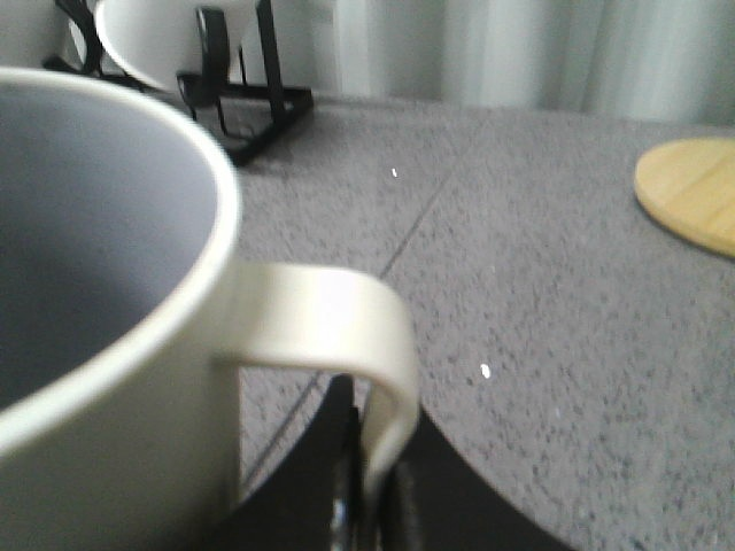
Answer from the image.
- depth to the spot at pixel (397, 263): 29.4 cm.
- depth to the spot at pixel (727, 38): 40.0 cm.
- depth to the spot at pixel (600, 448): 20.0 cm.
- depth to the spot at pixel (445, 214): 33.2 cm.
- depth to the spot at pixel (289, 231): 32.3 cm.
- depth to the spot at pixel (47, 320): 11.6 cm.
